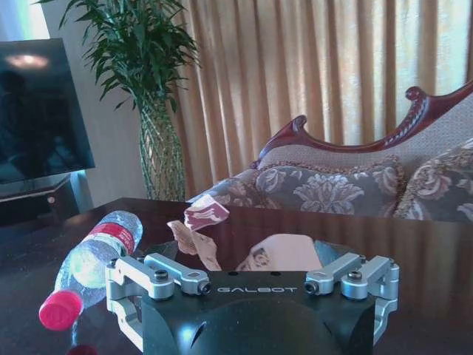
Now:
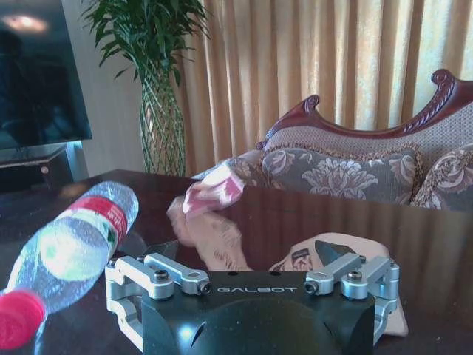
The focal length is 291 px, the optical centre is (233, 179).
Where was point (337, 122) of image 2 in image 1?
[326, 138]
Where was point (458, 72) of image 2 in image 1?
[433, 86]
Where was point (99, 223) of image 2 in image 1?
[114, 243]
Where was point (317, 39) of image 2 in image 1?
[301, 63]
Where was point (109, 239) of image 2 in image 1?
[121, 255]
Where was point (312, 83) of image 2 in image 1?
[300, 103]
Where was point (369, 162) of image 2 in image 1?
[355, 175]
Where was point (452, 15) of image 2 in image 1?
[421, 37]
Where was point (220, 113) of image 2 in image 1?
[216, 136]
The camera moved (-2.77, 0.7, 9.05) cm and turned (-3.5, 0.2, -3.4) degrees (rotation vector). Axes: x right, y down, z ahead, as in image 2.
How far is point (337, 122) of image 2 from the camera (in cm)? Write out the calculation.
In image 1: (326, 138)
Lens distortion: small
With the camera's turn undone = (326, 138) rotated by (3.5, -0.2, 3.4) degrees = (329, 125)
Parallax in x = 329 − 337 = -8 px, too small to triangulate
Depth by eye ≈ 201.5 cm
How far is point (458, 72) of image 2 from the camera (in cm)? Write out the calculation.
In image 1: (433, 86)
Lens distortion: small
With the camera's turn undone = (433, 86) rotated by (3.5, -0.2, 3.4) degrees = (441, 79)
Parallax in x = 441 − 458 = -17 px
Pixels from centre = 441 − 233 = 208 px
Depth = (focal length × move right − pixels from centre × move ahead) / parallax = (291 × (-2.77) − 208 × 9.05) / (-17) = (-806.07 − 1882.4) / (-17) = -2688.47 / (-17) = 158.1 cm
